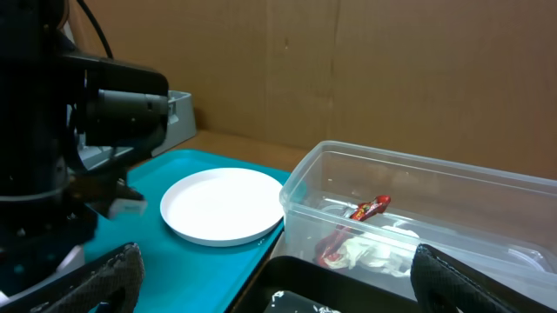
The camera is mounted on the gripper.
> So how far away from us is the surface at (465, 32) in this picture (millimetres)?
453 millimetres
> which is deeper the surface at (342, 298) or the surface at (367, 182)
the surface at (367, 182)
> How far is the surface at (85, 280) from where the picture was taken (millimetres)?
68 millimetres
> How long would a straight line from the surface at (367, 182) to the surface at (505, 101) be (millimetres)?
285 millimetres
